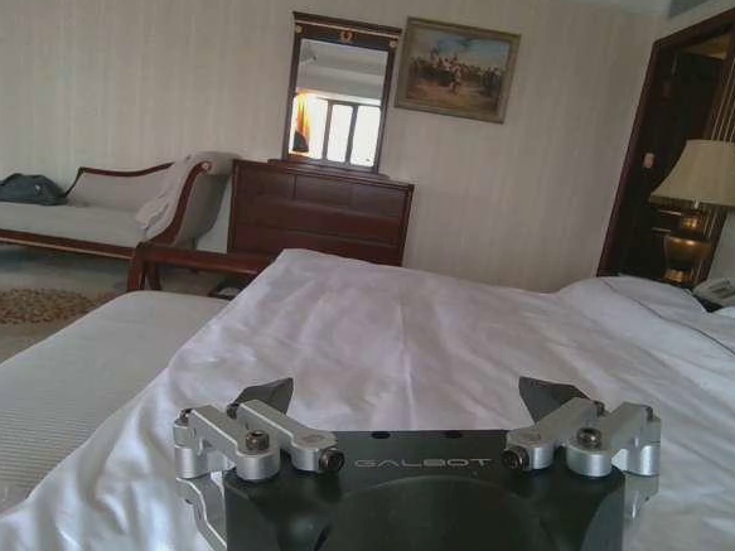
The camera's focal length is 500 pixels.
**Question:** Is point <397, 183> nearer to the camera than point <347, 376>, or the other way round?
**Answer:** point <347, 376>

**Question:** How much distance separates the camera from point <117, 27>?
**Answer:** roughly 3.44 m

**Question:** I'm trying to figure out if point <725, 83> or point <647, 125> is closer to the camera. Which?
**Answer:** point <725, 83>

